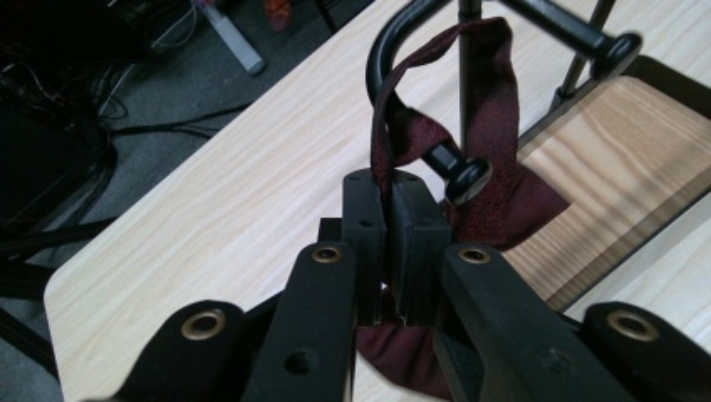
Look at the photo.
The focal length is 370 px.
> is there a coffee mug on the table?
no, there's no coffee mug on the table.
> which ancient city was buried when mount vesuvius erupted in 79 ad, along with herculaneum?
pompeii
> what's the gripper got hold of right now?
a dark red strip of fabric
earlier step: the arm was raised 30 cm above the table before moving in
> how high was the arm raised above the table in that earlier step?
30 cm
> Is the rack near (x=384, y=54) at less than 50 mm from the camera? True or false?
false
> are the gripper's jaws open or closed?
the jaws are closed, pinching something thin between them.
